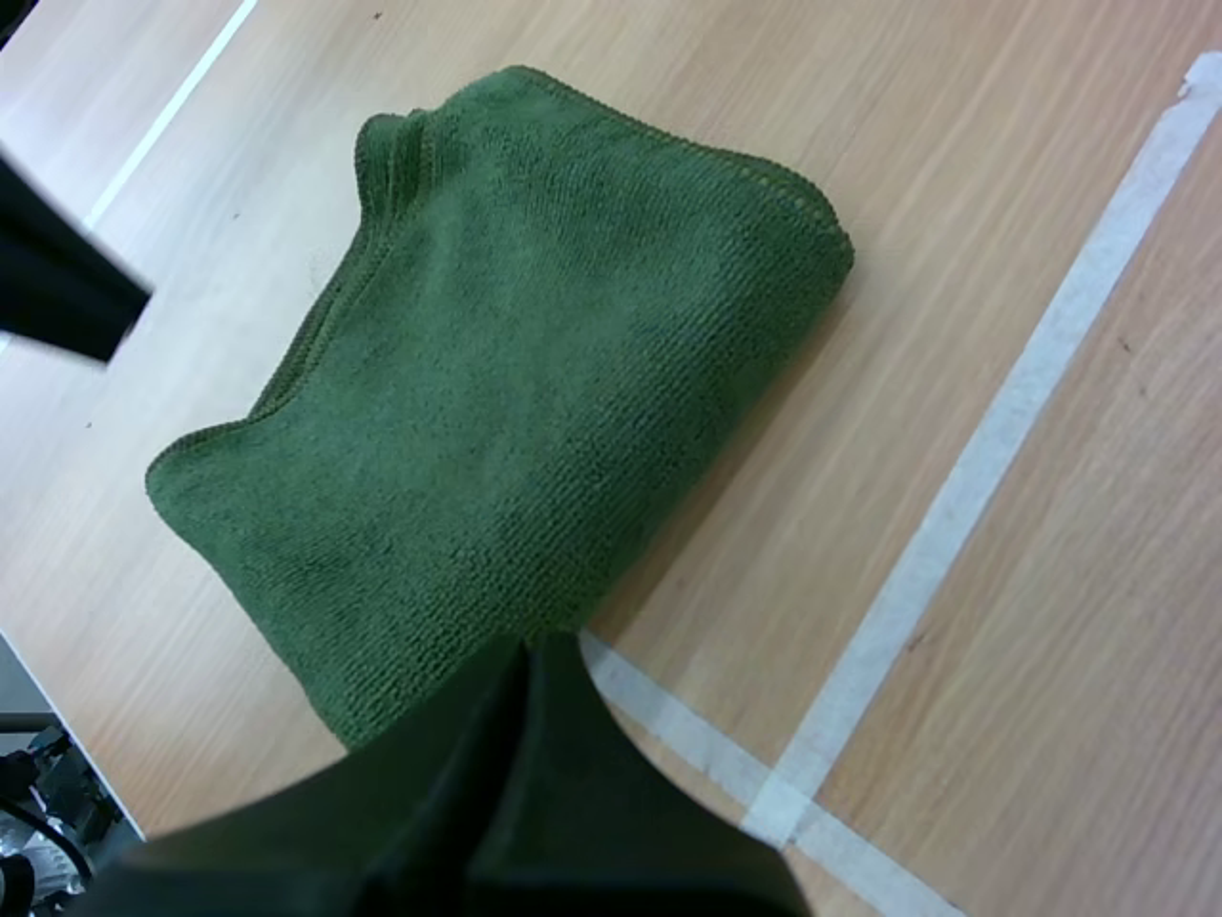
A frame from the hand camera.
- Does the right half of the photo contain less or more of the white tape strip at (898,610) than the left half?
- More.
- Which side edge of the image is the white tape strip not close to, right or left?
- Left.
